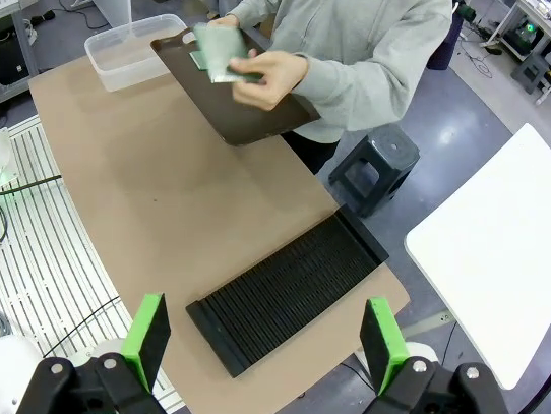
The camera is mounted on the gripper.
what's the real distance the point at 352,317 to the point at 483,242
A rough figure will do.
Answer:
The point at 352,317 and the point at 483,242 are 55 centimeters apart.
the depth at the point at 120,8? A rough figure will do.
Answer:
From the lens, the point at 120,8 is about 201 centimeters away.
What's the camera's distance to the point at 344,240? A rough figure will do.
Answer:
The picture puts the point at 344,240 at a depth of 90 centimeters.
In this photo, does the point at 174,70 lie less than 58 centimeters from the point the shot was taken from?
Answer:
no
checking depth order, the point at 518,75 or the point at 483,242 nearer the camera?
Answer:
Of the point at 518,75 and the point at 483,242, the one in front from the camera's view is the point at 483,242.
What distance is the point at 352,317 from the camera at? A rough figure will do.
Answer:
The distance between the camera and the point at 352,317 comes out to 82 centimeters.
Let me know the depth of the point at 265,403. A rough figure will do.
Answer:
The scene depth at the point at 265,403 is 69 centimeters.
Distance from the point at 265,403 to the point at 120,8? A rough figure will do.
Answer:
A string stretched from the point at 120,8 to the point at 265,403 would measure 241 centimeters.
